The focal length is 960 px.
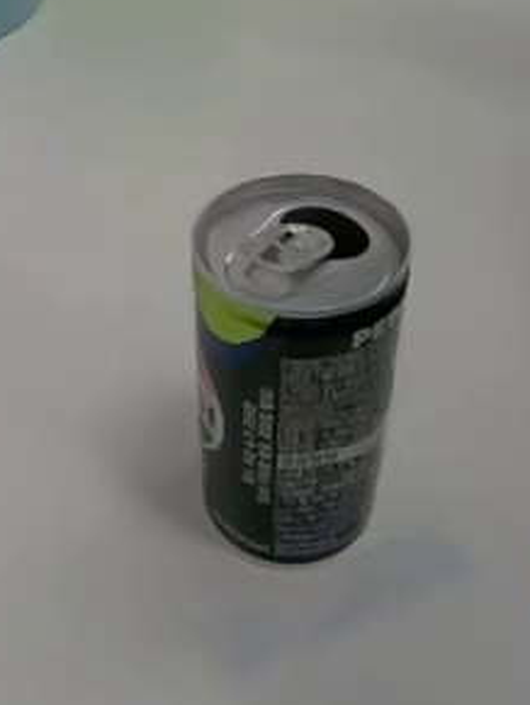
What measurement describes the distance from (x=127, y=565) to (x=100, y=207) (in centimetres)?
17.5

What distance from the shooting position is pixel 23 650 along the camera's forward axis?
0.862 feet

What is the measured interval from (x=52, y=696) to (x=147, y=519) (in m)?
0.060

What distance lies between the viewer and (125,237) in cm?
38.8

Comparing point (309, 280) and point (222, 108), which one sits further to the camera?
point (222, 108)

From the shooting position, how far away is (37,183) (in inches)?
16.37

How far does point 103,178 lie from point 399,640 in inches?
9.49

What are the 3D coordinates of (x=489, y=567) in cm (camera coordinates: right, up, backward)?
(6.4, -6.1, -28.3)

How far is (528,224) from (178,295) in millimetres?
145

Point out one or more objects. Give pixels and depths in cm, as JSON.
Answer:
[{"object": "can", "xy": [302, 365], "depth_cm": 22.4}]

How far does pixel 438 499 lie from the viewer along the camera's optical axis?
0.980 feet

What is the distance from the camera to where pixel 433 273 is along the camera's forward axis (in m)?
0.371

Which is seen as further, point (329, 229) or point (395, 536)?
point (395, 536)

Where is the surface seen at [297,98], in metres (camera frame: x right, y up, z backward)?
(0.016, 0.124, -0.462)

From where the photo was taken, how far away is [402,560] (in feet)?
0.933

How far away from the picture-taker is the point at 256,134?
0.440 meters

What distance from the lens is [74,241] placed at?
38.6cm

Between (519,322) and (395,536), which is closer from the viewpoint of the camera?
(395,536)
